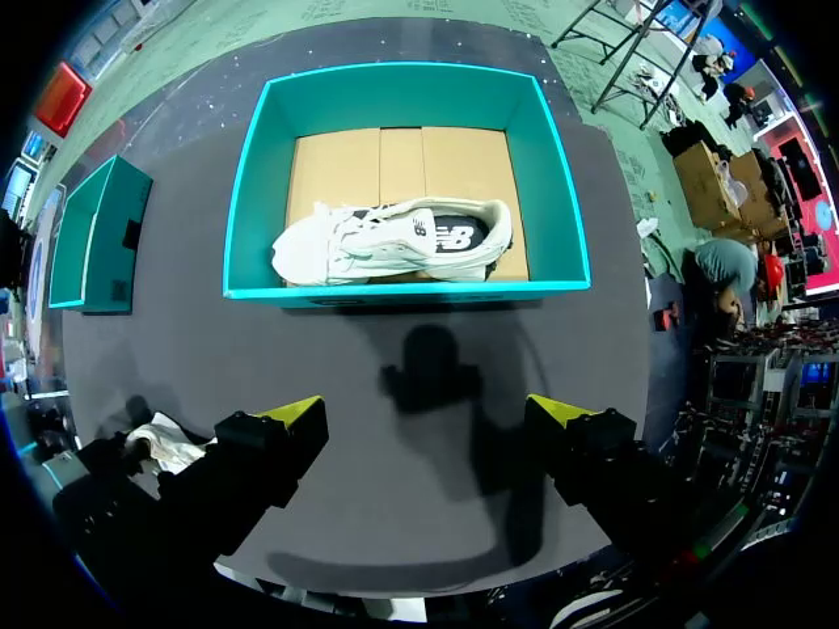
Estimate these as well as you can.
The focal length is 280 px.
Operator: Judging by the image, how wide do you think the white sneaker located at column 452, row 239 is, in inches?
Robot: The white sneaker located at column 452, row 239: about 2.8 inches.
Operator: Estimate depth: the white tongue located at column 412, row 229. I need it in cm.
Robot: The white tongue located at column 412, row 229 sits about 28.5 centimetres away.
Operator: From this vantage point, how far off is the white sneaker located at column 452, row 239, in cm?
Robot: 33.3 centimetres or so.
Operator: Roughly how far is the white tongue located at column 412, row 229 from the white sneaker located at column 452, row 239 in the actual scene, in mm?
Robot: Roughly 67 millimetres in a straight line.
